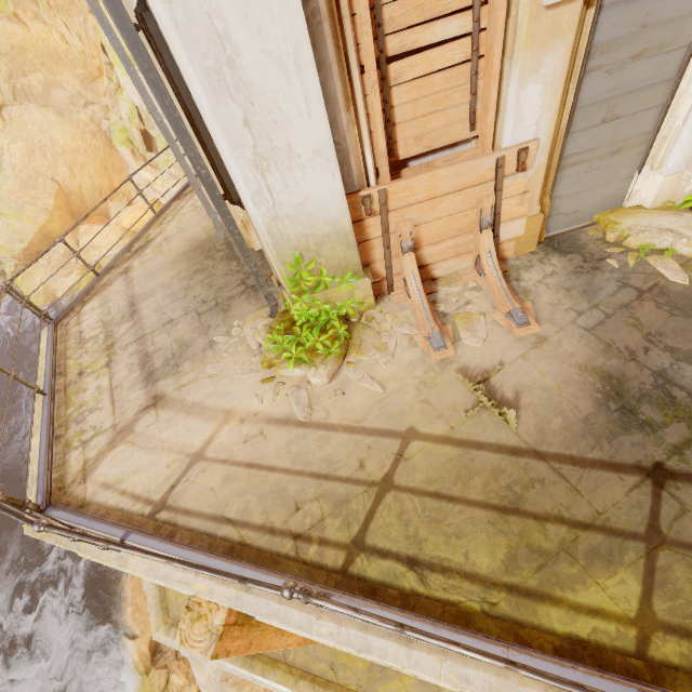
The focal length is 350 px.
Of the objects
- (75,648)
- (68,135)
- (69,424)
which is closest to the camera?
(69,424)

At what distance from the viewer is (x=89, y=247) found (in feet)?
76.3

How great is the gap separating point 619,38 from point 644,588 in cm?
499

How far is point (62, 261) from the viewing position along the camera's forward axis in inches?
921

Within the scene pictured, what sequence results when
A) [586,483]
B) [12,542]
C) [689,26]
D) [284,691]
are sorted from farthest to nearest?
[12,542], [284,691], [689,26], [586,483]

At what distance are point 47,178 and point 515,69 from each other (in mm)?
28173

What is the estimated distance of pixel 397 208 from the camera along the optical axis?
4.12m

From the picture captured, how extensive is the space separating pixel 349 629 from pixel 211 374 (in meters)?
3.42

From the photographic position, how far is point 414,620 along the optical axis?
2.67 metres

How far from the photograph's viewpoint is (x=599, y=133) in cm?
414

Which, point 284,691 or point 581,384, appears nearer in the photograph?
point 581,384

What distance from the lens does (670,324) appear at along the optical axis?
3850mm

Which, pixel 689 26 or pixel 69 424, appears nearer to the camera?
pixel 689 26

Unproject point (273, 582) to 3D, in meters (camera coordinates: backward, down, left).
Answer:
(-3.04, 2.08, 0.64)

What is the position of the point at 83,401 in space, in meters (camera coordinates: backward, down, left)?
(-5.11, 0.82, 3.87)

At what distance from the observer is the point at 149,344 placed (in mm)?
5594

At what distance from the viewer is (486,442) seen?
11.5 ft

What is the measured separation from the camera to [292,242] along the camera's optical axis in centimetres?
399

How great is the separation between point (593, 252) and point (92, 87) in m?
26.6

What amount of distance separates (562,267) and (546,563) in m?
3.66

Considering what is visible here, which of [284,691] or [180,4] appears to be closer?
[180,4]

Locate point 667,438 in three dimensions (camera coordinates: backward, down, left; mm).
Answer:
(-3168, 846, -2945)

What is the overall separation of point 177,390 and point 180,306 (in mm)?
1879
